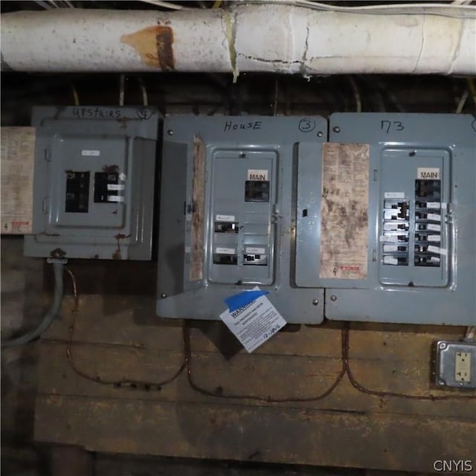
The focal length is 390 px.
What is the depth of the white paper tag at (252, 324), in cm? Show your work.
Edges: (234, 294), (269, 339)
Real size ≈ 16.5 cm
Size in the image = √((269 - 234)² + (339 - 294)²) = 57 px
Depth = focal length · real size / size in the image = 390 · 16.5 / 57 = 112.9 cm
